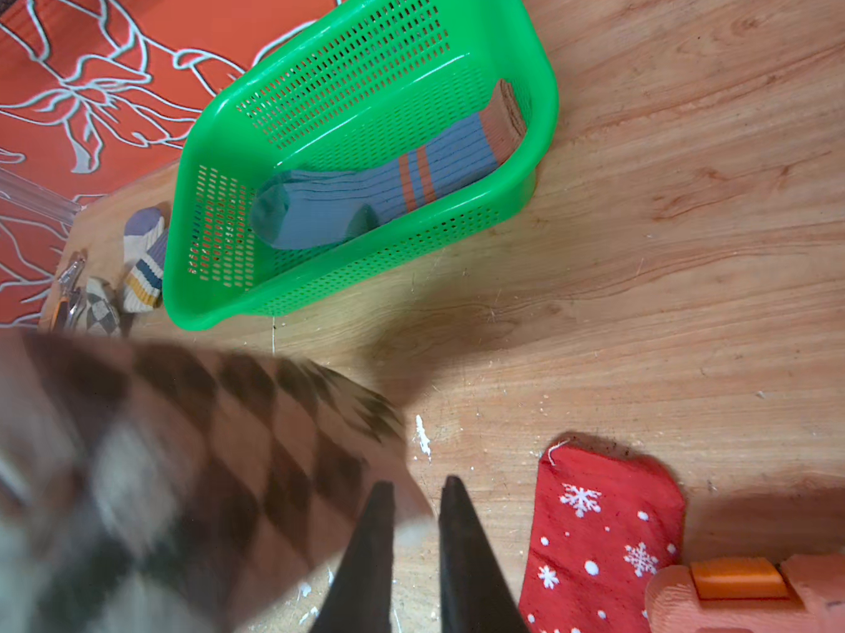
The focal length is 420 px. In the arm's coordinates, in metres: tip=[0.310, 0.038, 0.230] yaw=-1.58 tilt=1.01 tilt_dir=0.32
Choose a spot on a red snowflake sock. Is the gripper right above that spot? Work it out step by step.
Red snowflake sock: at (608, 523)
Where the gripper would land: (575, 498)
Gap right in the image ≈ 0.016 m
Gap up in the image ≈ -0.012 m
Image right, in the arm's axes = (cos(yaw), sin(yaw)) = (cos(-1.58), sin(-1.58)) = (-0.009, -1.000)
Image up, in the arm's axes = (-sin(yaw), cos(yaw)) = (1.000, -0.009)
Move = gap right · image right + gap up · image up = 0.016 · (-0.009, -1.000) + (-0.012) · (1.000, -0.009) = (-0.012, -0.016) m
New position = tip + move = (0.310, 0.038) + (-0.012, -0.016) = (0.298, 0.022) m
Length of the move = √((-0.012)² + (-0.016)²) = 0.02000 m
Lined up (within 0.02 m)? 0.02000 ≥ 0.02, so no
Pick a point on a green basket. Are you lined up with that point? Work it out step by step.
Green basket: at (404, 60)
Where the gripper would land: (575, 498)
Gap right in the image ≈ -0.114 m
Gap up in the image ≈ 0.391 m
Image right, in the arm's axes = (cos(yaw), sin(yaw)) = (cos(-1.58), sin(-1.58)) = (-0.009, -1.000)
Image up, in the arm's axes = (-sin(yaw), cos(yaw)) = (1.000, -0.009)
Move = gap right · image right + gap up · image up = -0.114 · (-0.009, -1.000) + 0.391 · (1.000, -0.009) = (0.392, 0.110) m
New position = tip + move = (0.310, 0.038) + (0.392, 0.110) = (0.702, 0.148) m
Length of the move = √(0.392² + 0.110²) = 0.407 m
Lined up (within 0.02 m)? 0.407 ≥ 0.02, so no
